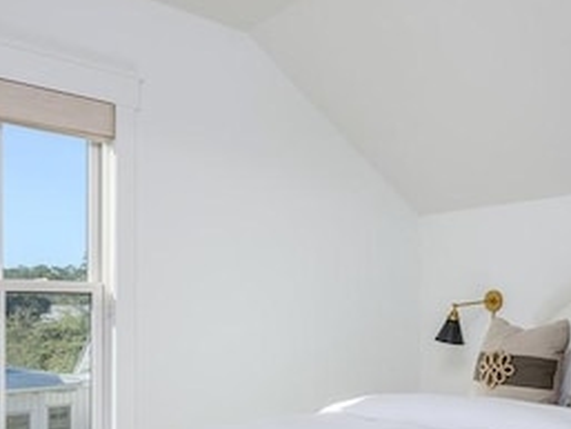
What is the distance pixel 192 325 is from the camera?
10.9ft

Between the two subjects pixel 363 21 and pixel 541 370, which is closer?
pixel 541 370

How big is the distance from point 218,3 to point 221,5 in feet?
0.07

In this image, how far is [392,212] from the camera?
4.15 meters

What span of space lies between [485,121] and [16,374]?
237cm

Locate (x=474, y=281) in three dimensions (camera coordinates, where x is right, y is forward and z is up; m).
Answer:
(1.14, 3.83, -0.39)

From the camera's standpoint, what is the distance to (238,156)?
358 centimetres

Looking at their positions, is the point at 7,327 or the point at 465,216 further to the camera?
the point at 465,216

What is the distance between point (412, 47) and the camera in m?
3.13

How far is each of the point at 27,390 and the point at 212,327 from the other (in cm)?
81

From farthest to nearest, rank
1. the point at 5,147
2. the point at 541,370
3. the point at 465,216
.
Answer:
the point at 465,216, the point at 5,147, the point at 541,370

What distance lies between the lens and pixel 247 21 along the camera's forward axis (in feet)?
11.6

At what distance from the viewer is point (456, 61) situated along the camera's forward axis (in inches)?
120

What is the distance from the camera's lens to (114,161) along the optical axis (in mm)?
3234

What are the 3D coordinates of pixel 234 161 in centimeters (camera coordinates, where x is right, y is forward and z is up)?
(-22, 356, 25)

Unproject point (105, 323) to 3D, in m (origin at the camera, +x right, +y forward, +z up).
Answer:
(-0.76, 3.17, -0.50)

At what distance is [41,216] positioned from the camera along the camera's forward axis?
313cm

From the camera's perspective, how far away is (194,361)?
330 centimetres

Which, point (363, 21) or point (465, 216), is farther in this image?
point (465, 216)

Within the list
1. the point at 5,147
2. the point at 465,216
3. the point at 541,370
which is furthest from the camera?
the point at 465,216

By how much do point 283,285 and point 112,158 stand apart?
1.02 m

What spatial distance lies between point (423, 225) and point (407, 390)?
108cm

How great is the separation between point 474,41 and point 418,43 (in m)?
0.28
